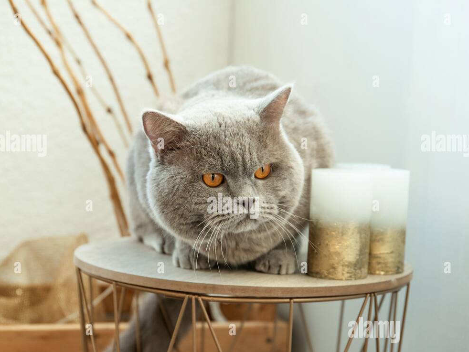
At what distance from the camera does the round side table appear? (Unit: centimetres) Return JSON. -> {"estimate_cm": 88.8}
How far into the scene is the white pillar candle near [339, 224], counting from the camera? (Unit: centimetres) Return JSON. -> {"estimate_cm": 93.4}
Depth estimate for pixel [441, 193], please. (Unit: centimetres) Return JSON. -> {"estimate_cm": 104.9}
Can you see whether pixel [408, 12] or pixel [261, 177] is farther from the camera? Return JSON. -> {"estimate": "pixel [408, 12]"}
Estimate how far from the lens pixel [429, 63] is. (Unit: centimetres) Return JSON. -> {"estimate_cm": 106.2}
